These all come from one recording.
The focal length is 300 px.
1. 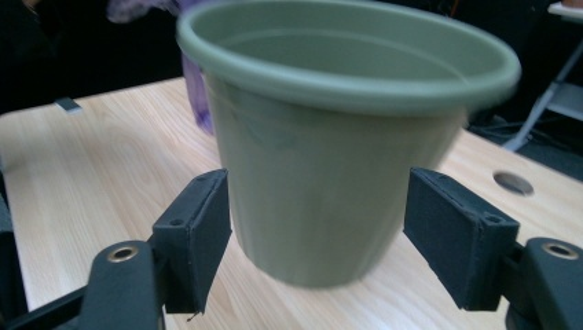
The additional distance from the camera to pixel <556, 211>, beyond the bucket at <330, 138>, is 220 mm.
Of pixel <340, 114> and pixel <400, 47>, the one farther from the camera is pixel <400, 47>.
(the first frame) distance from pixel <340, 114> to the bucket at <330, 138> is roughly 15 mm
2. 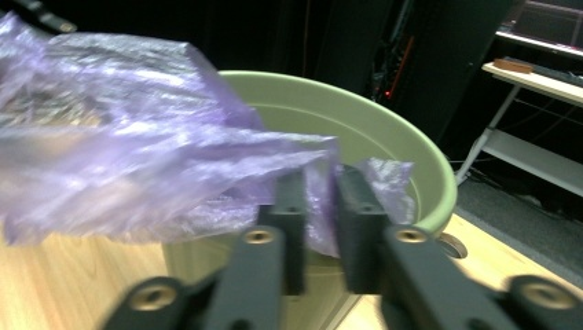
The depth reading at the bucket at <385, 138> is 270 mm.
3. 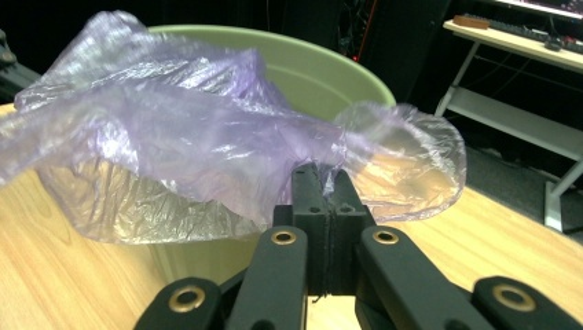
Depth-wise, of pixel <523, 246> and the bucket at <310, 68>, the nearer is the bucket at <310, 68>.
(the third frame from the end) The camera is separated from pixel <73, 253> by 273 mm.
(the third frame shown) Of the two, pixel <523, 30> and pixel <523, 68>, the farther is pixel <523, 68>.
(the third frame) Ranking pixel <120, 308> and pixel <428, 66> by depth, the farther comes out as pixel <428, 66>.
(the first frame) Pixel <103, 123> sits 448 mm from the camera.
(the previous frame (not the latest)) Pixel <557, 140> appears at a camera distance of 1648 mm.
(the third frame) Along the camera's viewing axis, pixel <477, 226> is 429 mm out.
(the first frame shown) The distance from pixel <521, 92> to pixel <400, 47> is 1876 mm.
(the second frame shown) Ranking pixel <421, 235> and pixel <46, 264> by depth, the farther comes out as pixel <46, 264>.
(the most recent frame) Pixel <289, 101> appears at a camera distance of 324 mm.
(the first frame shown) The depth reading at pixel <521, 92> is 1686 mm.
